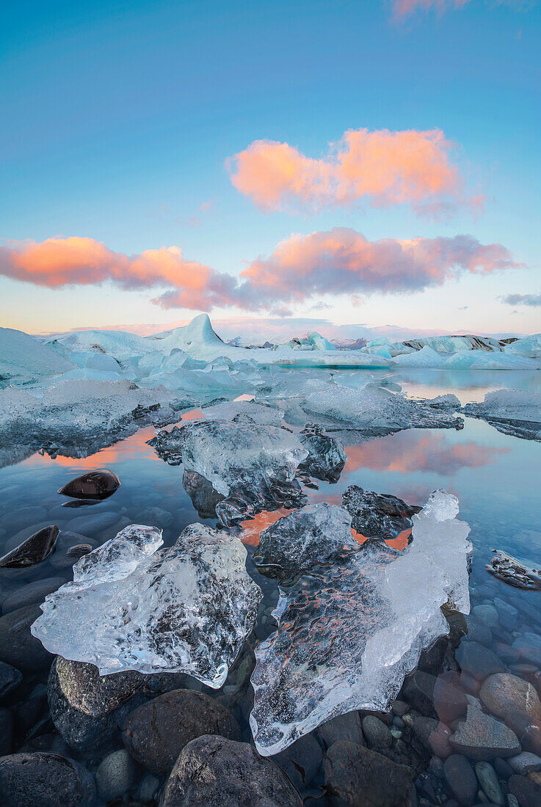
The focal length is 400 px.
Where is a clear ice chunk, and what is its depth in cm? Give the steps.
Location: (358, 627)
Endpoints: (252, 731), (465, 523)
Size in pixels = √((465 - 252)² + (731 - 523)²) = 298 px
Actual size ≈ 51.7 cm
Depth = focal length · actual size / size in pixels = 400 · 51.7 / 298 = 69.4 cm
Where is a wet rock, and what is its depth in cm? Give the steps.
Location: (175, 726)
Endpoints: (124, 744), (226, 709)
Size in pixels = √((226 - 124)² + (744 - 709)²) = 108 px
Actual size ≈ 15.8 cm
Depth = focal length · actual size / size in pixels = 400 · 15.8 / 108 = 58.5 cm
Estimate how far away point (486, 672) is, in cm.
67.4
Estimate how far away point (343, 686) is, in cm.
61.7
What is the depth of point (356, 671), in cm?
63.1
